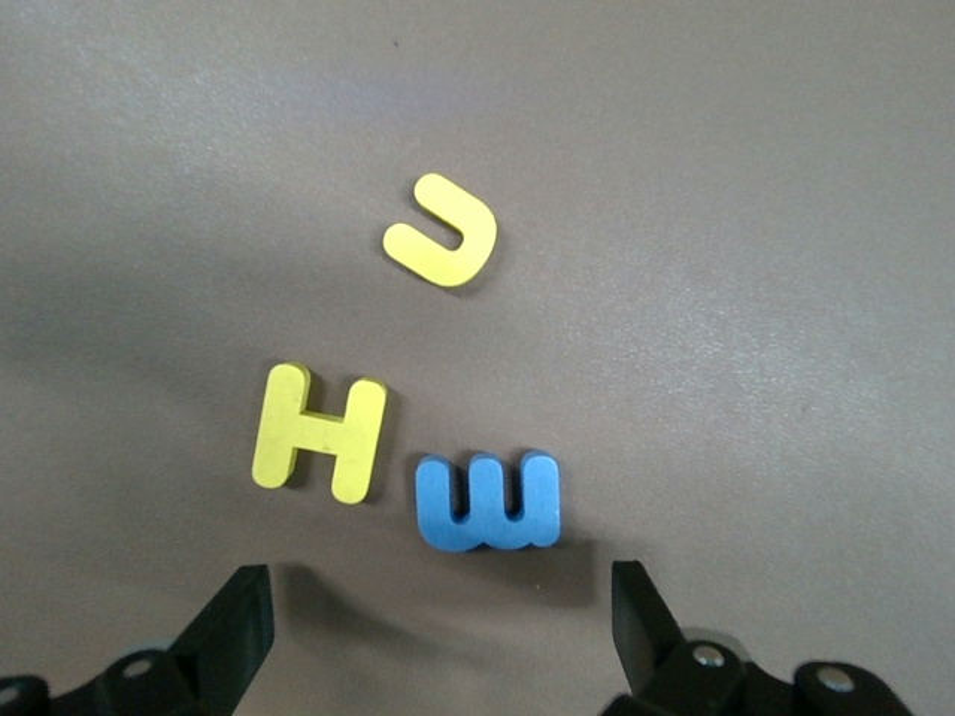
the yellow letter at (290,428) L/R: left
